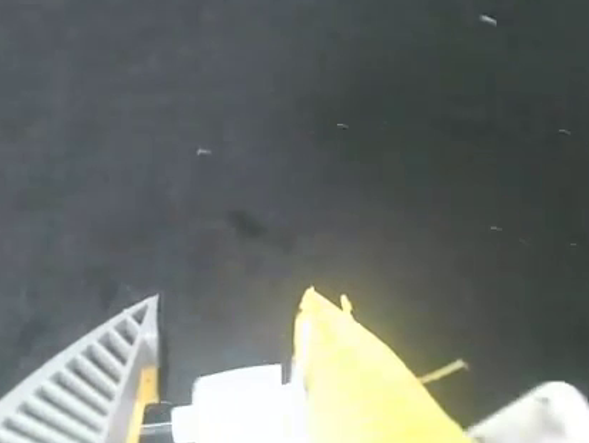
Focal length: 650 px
camera range to pixel column 249, row 17 (inches) ... 7.6
depth reading for pixel column 535, row 210 (inches) ... 8.6
est. distance pixel column 24, row 322 to pixel column 249, row 17 (inches) ... 4.7
estimated 3D distance, pixel column 177, row 353 to pixel column 336, row 83 (inches) ... 3.9
viewer distance to pixel column 336, row 83 (inches) ... 7.9
